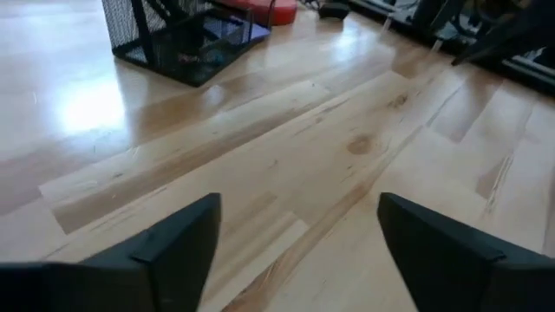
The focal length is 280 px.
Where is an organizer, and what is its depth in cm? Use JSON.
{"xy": [181, 35], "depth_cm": 31.1}
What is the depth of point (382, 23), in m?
0.589
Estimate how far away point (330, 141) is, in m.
0.260
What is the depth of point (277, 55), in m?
0.374
